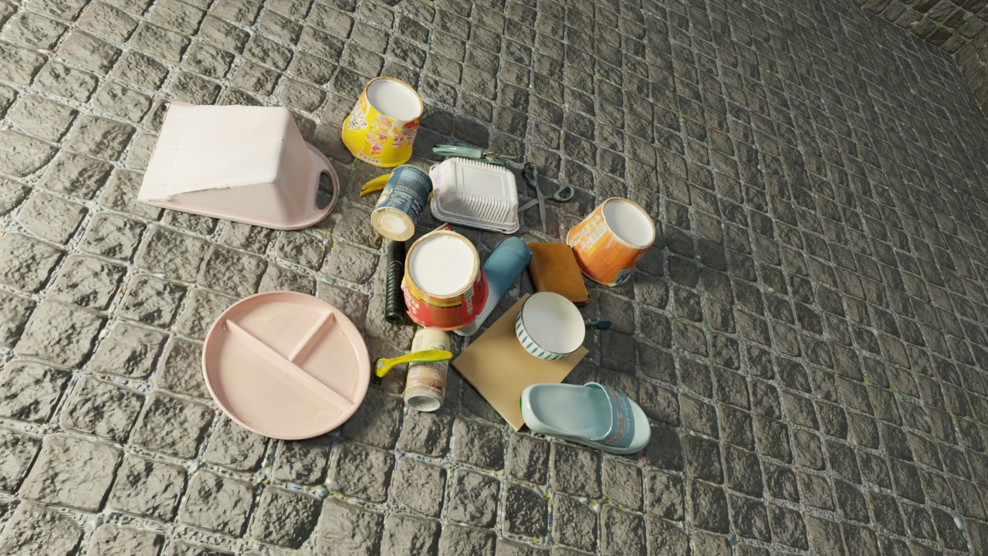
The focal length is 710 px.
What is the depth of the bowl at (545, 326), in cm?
116.6
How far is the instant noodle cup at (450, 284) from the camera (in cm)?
107.2
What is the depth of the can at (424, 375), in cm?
106.5
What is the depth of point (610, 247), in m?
1.31
